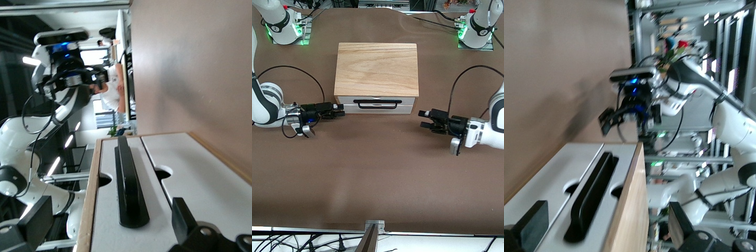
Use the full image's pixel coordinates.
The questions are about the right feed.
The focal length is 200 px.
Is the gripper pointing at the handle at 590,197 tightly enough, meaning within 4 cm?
nope
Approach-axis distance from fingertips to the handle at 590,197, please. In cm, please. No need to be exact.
14
